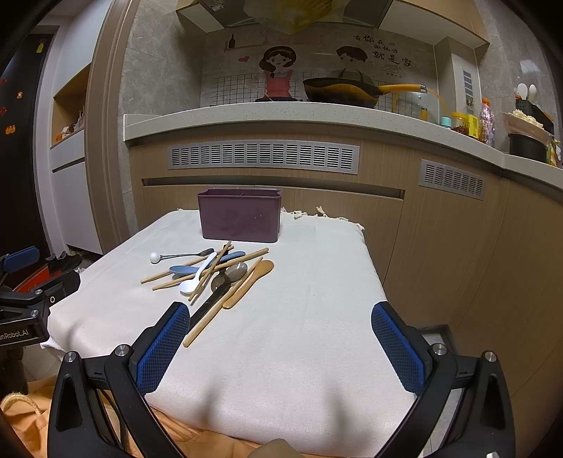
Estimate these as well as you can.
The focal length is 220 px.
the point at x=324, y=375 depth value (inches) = 7.7
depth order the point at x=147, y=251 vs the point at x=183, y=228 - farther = point at x=183, y=228
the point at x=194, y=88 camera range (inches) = 36.8
